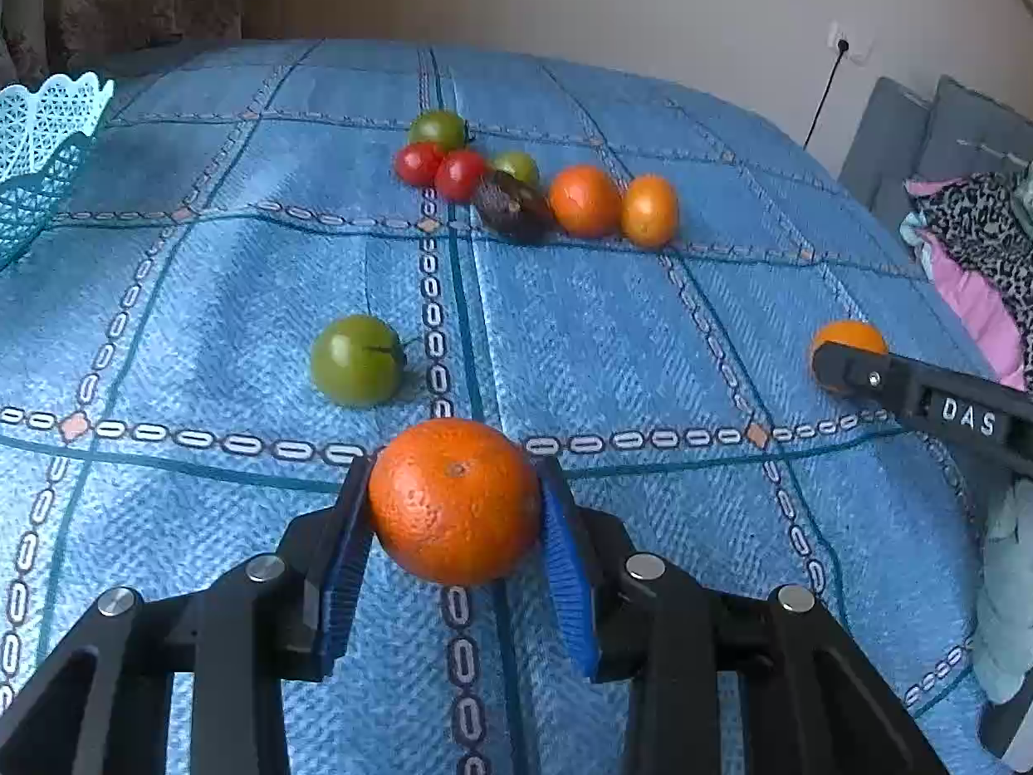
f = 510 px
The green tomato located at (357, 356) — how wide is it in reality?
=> 2.9 cm
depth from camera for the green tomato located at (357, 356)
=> 15.1 cm
